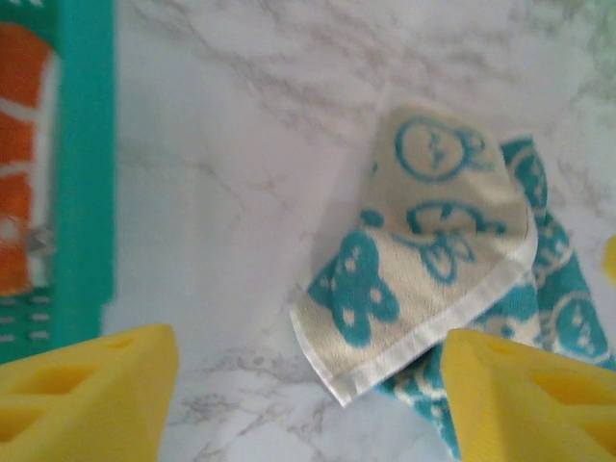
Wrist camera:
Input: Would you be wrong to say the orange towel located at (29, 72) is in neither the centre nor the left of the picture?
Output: Yes
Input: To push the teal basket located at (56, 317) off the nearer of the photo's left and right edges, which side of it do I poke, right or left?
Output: Right
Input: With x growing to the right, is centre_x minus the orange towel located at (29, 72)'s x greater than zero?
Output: Yes
